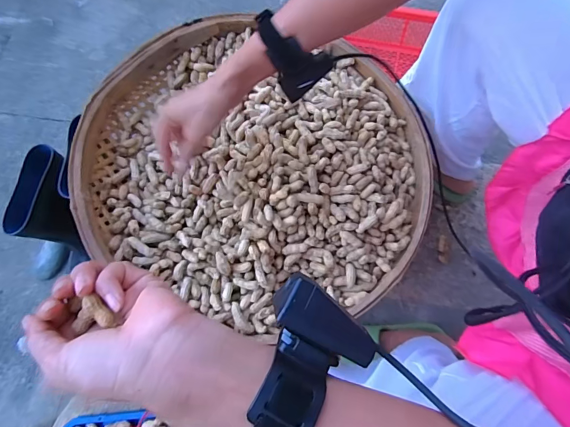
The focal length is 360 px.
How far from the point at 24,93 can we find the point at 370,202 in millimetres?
1151

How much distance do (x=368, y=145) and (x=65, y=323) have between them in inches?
17.36

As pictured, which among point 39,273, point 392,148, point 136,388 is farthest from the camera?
point 39,273

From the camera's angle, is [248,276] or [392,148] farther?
[392,148]

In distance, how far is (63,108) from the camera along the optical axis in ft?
3.539

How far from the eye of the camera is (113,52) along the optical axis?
3.654ft

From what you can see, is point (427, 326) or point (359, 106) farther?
point (427, 326)

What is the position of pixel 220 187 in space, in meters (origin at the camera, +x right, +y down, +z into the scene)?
(-0.098, -0.041, 0.563)

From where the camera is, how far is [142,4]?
1194mm

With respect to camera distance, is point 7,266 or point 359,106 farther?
point 7,266

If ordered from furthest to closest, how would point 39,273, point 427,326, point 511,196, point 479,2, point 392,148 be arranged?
point 39,273 → point 427,326 → point 392,148 → point 511,196 → point 479,2

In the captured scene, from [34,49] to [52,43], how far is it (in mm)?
59

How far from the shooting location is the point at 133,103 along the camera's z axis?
61.4 cm

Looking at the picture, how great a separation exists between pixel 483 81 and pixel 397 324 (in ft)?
1.609

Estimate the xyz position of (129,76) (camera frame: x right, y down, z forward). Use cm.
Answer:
(-24.2, -21.6, 57.5)

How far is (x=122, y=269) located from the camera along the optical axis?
10.82 inches

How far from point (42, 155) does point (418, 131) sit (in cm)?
69.0

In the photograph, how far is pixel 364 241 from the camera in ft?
1.739

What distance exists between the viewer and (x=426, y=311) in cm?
73.3

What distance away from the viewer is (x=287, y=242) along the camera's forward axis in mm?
527

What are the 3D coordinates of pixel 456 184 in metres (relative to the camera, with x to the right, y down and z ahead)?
(0.356, -0.061, 0.731)

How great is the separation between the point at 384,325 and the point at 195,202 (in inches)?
16.95

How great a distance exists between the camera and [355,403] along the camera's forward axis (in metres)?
0.227
